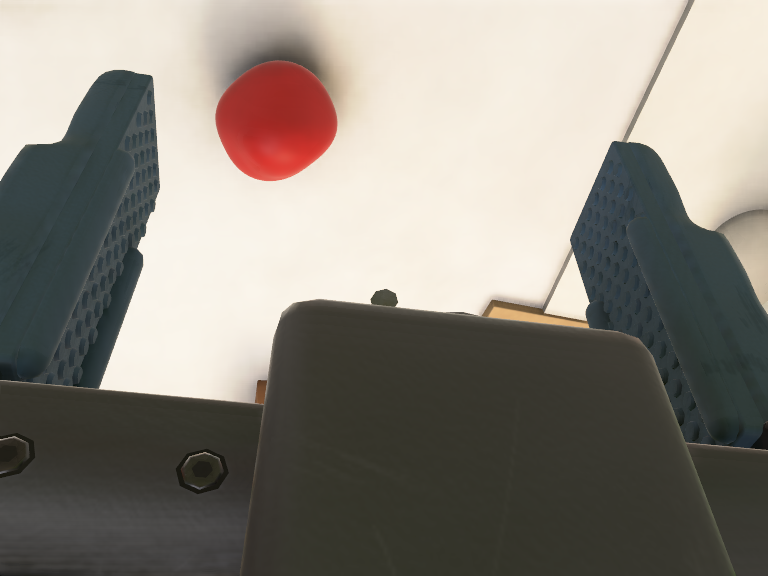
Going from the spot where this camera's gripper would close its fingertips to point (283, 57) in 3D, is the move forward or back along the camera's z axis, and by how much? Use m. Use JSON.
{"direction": "forward", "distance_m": 0.213}

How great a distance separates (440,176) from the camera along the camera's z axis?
0.432 m

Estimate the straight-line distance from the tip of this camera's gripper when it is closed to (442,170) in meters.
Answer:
0.279

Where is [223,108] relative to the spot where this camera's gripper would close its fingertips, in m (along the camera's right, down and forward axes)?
(-0.077, -0.060, 0.190)

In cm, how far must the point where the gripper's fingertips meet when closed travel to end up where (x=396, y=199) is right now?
28.5

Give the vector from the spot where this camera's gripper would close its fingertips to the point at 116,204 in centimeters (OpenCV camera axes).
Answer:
(-4.2, 1.4, -4.2)

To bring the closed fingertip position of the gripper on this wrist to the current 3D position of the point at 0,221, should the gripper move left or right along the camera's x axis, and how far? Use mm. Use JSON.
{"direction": "left", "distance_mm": 55}

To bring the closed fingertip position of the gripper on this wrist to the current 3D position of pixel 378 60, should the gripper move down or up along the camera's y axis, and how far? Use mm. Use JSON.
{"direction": "up", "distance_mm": 93}

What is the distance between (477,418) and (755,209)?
49.3 cm

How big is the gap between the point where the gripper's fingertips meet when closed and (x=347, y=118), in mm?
251

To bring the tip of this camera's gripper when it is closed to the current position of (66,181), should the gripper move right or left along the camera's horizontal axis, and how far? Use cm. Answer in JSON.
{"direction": "left", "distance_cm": 4.9}

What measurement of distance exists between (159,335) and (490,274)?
234mm

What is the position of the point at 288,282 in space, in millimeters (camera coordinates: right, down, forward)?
(-64, -4, 476)

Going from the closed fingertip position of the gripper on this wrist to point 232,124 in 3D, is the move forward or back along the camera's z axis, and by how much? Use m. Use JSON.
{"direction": "forward", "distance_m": 0.185}

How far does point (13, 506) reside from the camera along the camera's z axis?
2.47 inches

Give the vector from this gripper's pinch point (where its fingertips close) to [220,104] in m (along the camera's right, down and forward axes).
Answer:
(-0.079, -0.063, 0.193)

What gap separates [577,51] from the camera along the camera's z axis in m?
0.386

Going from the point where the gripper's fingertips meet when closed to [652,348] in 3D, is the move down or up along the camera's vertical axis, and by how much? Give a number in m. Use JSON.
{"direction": "down", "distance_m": 0.038}

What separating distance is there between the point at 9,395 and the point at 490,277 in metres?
0.440

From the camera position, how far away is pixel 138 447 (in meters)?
0.069
